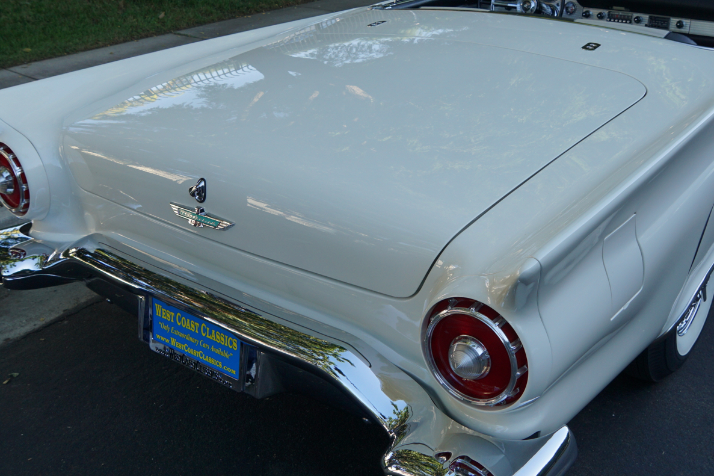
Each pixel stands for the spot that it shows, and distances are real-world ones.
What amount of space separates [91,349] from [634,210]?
2.06 metres

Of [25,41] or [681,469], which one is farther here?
[25,41]

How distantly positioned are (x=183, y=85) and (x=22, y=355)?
1227mm

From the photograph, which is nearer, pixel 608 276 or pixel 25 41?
pixel 608 276

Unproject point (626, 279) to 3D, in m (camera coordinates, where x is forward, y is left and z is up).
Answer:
(1.74, -0.64, -0.10)

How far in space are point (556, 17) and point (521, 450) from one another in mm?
1875

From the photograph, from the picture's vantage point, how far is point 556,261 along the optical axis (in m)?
1.53

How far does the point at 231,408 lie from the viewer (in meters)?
2.55

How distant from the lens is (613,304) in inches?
67.3

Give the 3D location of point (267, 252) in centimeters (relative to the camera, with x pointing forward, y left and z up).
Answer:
(191, 23, -4)

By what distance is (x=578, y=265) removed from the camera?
1604mm

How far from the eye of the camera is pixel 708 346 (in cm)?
276

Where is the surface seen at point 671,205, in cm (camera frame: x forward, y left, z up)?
(193, -84, 9)

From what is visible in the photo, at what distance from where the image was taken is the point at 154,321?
2.15m

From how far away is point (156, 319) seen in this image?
2147 mm

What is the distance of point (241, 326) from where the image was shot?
1.92 m

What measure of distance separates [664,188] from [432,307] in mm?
758

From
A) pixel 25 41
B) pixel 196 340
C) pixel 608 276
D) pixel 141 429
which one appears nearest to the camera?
pixel 608 276

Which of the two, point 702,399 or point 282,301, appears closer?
point 282,301

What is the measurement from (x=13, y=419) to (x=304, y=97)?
1.44 metres

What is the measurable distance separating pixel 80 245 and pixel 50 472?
682 mm

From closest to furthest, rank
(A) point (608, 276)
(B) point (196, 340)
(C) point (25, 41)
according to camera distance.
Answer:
(A) point (608, 276) < (B) point (196, 340) < (C) point (25, 41)

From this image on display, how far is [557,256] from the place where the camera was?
5.00ft
